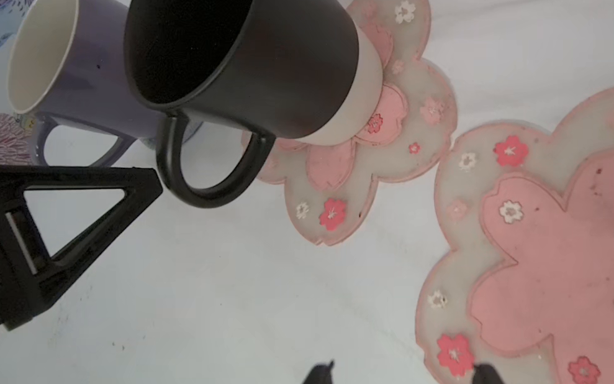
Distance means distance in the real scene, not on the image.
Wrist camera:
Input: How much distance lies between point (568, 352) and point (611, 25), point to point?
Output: approx. 13.2 cm
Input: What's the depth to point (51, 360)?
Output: approx. 41.1 cm
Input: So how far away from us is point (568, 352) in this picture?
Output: approx. 15.2 cm
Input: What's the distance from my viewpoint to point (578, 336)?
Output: approx. 15.1 cm
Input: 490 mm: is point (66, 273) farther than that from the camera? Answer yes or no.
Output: no
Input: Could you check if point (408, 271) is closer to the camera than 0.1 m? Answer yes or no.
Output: no
